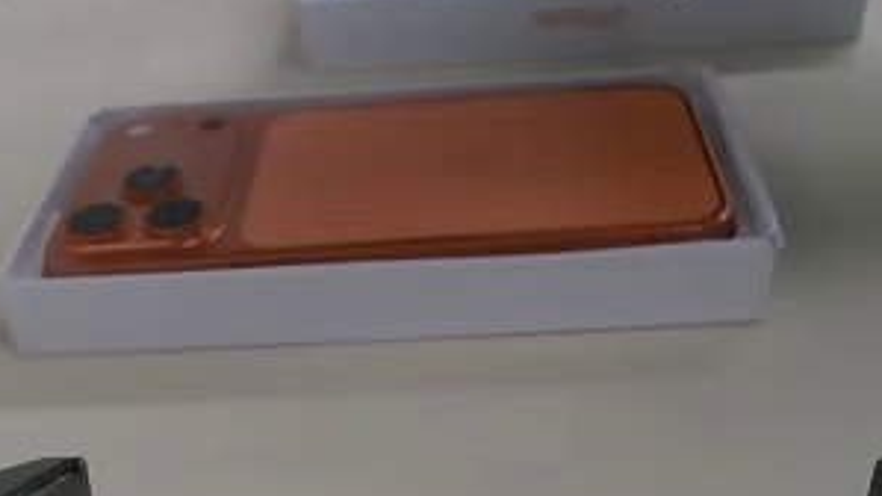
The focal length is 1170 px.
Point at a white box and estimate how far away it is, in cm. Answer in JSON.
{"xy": [688, 284], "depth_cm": 24.8}
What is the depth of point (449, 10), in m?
0.37
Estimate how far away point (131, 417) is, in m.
0.25
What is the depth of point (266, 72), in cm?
38.5
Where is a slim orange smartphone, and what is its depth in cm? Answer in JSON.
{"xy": [553, 169], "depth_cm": 27.5}
